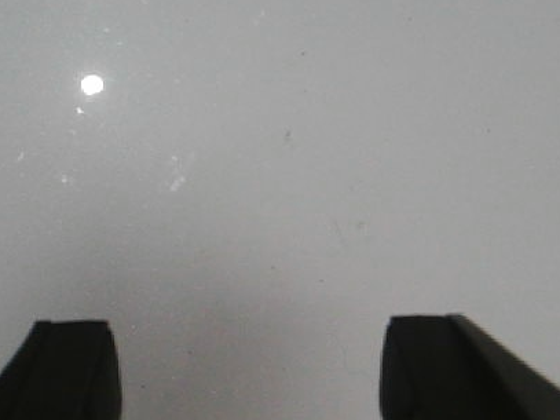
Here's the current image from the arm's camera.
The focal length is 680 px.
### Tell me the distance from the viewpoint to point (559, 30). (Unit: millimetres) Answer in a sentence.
Point (559, 30) appears at a camera distance of 406 mm.

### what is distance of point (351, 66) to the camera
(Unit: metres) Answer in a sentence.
Measured from the camera, point (351, 66) is 0.388 m away.

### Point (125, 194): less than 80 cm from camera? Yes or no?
yes

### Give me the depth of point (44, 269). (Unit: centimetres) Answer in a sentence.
Seen from the camera, point (44, 269) lies at a depth of 33.4 cm.

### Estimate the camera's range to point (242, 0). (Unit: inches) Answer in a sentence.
The estimated depth of point (242, 0) from the camera is 15.7 in.

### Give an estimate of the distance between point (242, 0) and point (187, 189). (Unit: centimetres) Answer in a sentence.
The actual distance between point (242, 0) and point (187, 189) is close to 12.6 cm.

